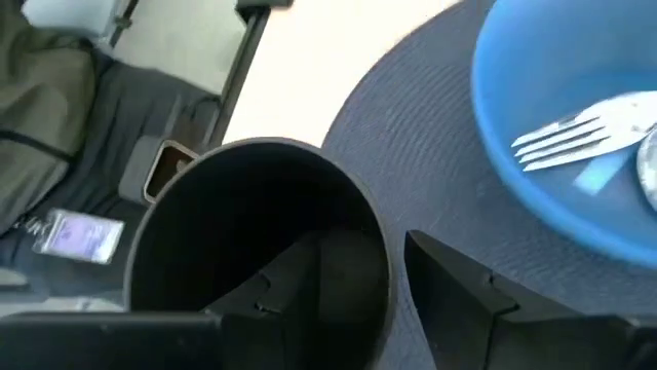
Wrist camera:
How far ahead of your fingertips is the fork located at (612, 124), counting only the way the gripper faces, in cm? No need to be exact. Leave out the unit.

8

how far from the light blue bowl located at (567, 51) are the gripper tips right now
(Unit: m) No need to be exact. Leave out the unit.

0.18

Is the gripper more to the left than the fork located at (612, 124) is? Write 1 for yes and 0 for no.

1

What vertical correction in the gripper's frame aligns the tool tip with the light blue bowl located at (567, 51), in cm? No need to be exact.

up by 6

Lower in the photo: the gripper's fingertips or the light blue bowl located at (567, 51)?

the gripper's fingertips

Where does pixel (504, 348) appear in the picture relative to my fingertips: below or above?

below

